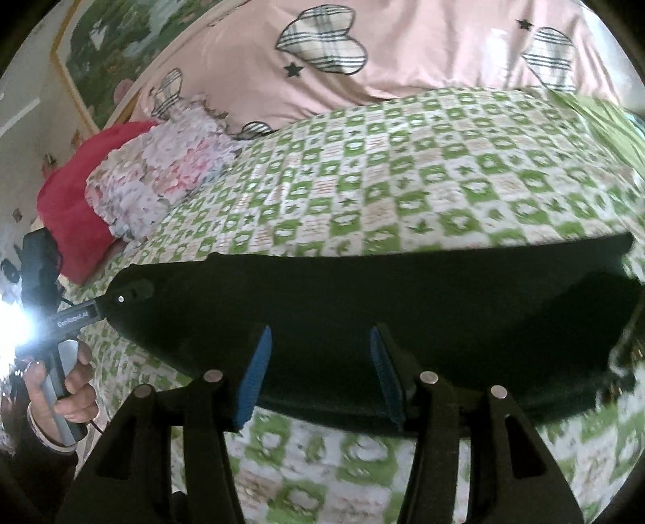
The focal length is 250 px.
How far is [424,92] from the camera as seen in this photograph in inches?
16.27

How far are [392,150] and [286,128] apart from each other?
297 mm

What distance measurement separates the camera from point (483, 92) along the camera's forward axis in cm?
34.1

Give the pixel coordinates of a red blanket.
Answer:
(69, 202)

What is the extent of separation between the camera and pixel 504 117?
289mm

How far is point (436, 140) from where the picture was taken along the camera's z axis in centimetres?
32.3

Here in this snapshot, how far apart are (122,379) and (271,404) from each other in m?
0.28

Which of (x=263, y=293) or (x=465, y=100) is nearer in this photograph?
(x=263, y=293)

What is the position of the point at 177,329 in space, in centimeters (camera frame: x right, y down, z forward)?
(-15.9, 7.1, 23.8)

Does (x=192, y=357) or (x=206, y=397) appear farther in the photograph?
(x=192, y=357)

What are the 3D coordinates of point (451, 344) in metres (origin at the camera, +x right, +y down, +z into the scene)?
(0.080, 0.047, 0.131)

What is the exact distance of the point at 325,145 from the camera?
0.43 m

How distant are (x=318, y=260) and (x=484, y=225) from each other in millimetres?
163

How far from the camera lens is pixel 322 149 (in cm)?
42.7

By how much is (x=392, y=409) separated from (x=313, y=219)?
10.62 inches

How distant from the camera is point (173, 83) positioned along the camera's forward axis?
0.48 meters

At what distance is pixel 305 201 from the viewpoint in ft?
1.18

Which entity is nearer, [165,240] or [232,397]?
[232,397]
